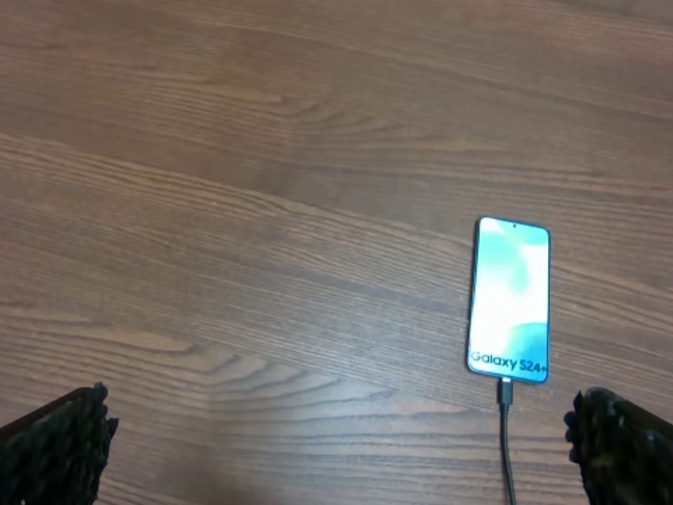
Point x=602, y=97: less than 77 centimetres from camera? yep
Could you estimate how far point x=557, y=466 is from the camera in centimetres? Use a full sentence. The camera's distance to point x=557, y=466 comes out to 40.2 centimetres.
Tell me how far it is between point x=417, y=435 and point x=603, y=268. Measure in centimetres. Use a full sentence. The distance from point x=417, y=435 to point x=603, y=268 is 26.0 centimetres.
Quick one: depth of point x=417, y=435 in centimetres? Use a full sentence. The photo places point x=417, y=435 at a depth of 40.0 centimetres.
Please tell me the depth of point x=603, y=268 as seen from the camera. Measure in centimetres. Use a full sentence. From the viewpoint of this photo, point x=603, y=268 is 47.2 centimetres away.
